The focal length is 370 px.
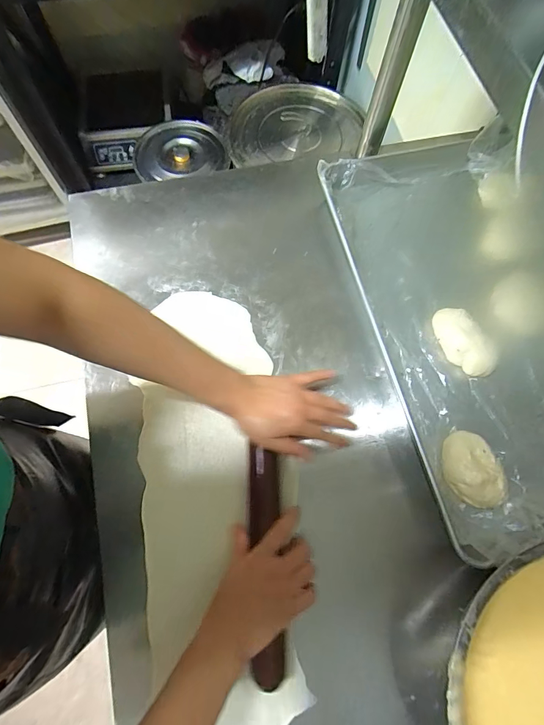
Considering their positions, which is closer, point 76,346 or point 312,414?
point 76,346

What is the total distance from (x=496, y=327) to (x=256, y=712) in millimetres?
582

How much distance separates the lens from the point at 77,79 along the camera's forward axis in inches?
56.30

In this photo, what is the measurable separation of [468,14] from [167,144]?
1.169 metres

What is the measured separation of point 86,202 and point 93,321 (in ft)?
1.341

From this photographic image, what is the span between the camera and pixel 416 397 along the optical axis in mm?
517

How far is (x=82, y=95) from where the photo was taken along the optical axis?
4.675 feet

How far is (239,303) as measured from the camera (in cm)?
56.5

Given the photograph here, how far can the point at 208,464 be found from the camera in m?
0.481

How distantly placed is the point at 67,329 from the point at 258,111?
3.973ft

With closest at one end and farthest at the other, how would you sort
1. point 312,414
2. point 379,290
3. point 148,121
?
point 312,414, point 379,290, point 148,121

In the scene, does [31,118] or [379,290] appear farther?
[31,118]

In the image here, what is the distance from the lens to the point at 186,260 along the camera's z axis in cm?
58.8

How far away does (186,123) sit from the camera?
1.291 m

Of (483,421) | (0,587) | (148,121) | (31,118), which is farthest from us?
(148,121)

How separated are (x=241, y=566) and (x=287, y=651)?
124 mm

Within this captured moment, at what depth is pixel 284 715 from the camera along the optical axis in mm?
402

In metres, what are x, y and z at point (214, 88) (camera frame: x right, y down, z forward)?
(-0.226, -1.082, 1.464)

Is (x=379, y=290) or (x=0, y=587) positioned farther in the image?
(x=379, y=290)

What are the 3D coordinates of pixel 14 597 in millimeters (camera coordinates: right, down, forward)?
(-222, 203, 320)

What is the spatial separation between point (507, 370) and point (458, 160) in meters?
0.379

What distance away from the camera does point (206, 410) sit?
1.662 ft

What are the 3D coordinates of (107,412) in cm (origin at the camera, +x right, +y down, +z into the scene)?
(-23.0, 7.0, 51.8)
